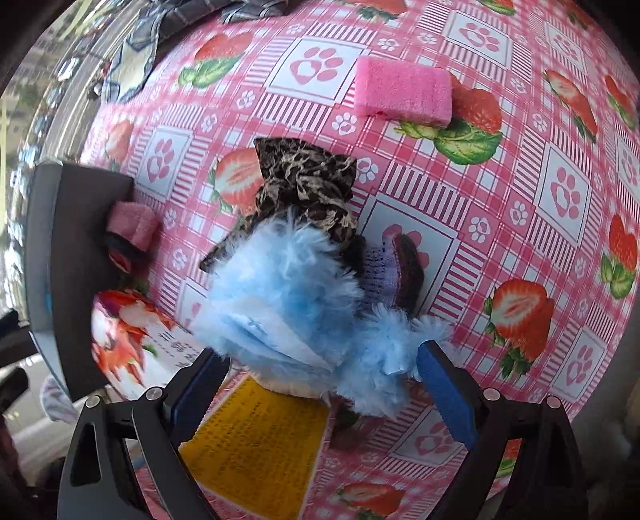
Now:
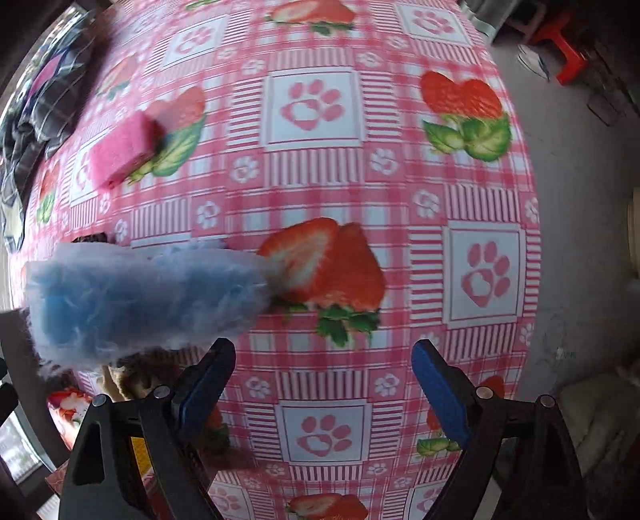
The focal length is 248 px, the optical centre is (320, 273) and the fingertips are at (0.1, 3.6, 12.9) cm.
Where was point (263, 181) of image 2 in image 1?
[526, 233]
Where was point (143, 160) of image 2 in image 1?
[431, 124]
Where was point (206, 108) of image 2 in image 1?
[501, 128]
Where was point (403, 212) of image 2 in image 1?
[572, 306]
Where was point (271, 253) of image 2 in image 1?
[507, 292]
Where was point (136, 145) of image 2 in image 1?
[442, 109]
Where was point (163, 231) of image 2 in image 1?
[428, 211]
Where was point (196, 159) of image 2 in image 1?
[485, 170]
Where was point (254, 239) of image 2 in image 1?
[503, 274]
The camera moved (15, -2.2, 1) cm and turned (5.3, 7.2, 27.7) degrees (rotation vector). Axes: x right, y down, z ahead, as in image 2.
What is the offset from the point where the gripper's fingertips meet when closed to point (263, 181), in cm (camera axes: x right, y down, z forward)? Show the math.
In image 1: (526, 233)
Lens distortion: too large to triangulate
Depth by eye ≈ 15.3 cm
Right of the camera ≈ -3.8 cm
Down from the camera ≈ -6.2 cm
From the fingertips = (right, down, depth) − fingertips = (-3.8, -6.2, 15.3) − (0.1, 3.6, 12.9) = (-3.9, -9.8, 2.4) cm
Between the fingers? no
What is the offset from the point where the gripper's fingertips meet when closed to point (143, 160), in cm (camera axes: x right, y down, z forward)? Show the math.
In image 1: (431, 124)
Lens distortion: too large to triangulate
Depth by eye ≈ 14.9 cm
Right of the camera ≈ -14.6 cm
Down from the camera ≈ -9.3 cm
From the fingertips = (right, down, depth) − fingertips = (-14.6, -9.3, 14.9) − (0.1, 3.6, 12.9) = (-14.7, -12.9, 2.0) cm
Between the fingers? no
